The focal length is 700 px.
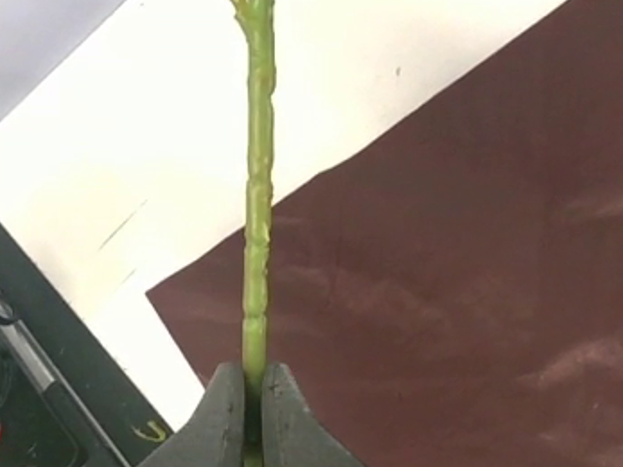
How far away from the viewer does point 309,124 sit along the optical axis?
0.493 metres

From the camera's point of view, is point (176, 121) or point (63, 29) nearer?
point (176, 121)

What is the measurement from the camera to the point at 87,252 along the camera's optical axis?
0.502m

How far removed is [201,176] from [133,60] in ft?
0.550

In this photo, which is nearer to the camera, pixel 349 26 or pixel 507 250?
pixel 507 250

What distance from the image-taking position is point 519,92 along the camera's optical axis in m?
0.442

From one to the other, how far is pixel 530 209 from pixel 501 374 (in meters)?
0.098

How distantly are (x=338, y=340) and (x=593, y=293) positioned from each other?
0.132 meters

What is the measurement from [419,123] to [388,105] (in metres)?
0.037

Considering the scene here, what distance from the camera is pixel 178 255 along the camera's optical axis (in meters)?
0.470

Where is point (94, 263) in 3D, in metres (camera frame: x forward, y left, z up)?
(0.494, 0.156, -0.021)

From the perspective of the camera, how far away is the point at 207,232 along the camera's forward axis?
0.472 m

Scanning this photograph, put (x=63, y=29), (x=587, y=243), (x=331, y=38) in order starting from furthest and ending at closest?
(x=63, y=29), (x=331, y=38), (x=587, y=243)

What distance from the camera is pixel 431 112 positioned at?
45.1 centimetres

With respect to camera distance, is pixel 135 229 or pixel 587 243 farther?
pixel 135 229

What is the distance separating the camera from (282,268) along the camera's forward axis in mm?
406

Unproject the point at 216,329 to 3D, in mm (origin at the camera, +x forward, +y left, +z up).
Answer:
(389, 54, -54)

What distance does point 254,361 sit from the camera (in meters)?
0.135

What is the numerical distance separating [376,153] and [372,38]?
11.5 centimetres

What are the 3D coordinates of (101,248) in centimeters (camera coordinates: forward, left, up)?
(50.0, 15.3, -1.1)

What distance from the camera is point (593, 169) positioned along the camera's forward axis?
1.310 feet

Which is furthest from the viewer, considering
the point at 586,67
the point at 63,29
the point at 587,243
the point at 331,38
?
the point at 63,29
